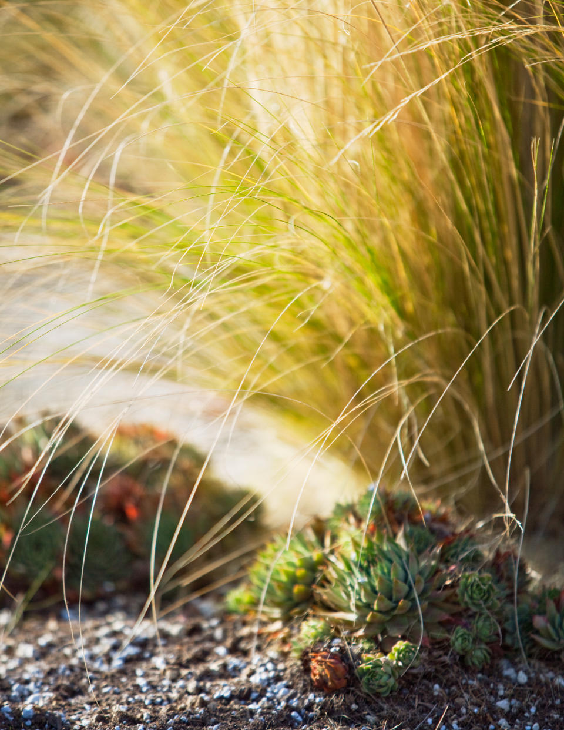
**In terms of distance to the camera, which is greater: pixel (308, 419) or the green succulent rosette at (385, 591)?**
Pixel (308, 419)

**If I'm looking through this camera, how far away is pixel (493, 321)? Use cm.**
Approx. 68.7cm

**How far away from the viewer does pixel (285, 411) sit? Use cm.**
Approx. 77.1cm

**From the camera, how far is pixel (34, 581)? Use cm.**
Approx. 73.1cm

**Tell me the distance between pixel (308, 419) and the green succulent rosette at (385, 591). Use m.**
Approx. 0.215m

